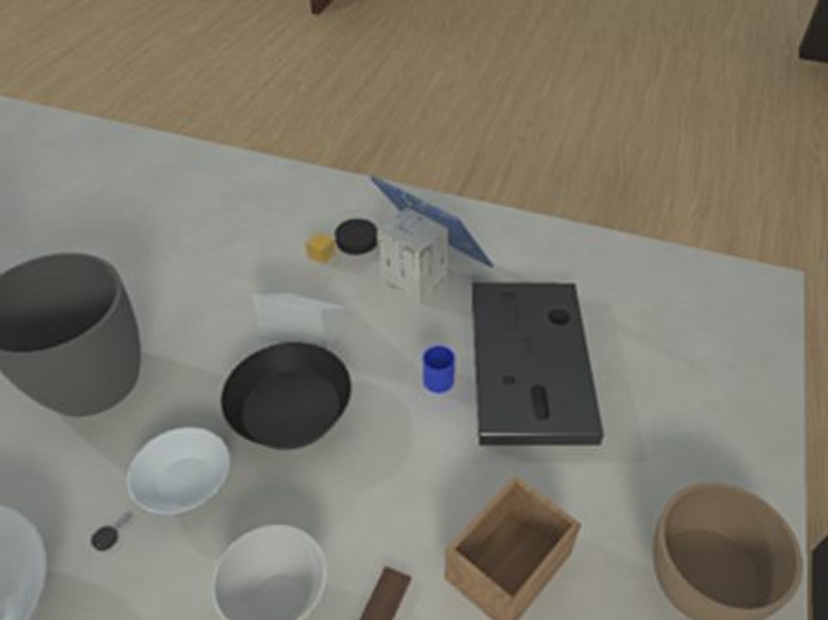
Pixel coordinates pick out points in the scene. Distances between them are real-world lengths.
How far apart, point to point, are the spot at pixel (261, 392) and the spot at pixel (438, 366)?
17.7 cm
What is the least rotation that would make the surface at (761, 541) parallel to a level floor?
77°
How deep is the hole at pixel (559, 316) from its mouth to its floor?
1.4 cm
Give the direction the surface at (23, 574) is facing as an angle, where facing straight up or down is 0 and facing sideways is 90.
38°
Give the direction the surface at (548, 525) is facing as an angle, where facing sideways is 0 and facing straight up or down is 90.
0°
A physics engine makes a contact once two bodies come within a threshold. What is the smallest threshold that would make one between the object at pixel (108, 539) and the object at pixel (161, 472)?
2.1 cm
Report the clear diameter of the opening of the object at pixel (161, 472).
8.3 cm
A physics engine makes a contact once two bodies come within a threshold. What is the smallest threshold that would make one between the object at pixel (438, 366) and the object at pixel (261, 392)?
7.0 cm
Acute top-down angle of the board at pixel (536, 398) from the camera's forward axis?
2°
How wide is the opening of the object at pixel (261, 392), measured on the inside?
12.0 cm
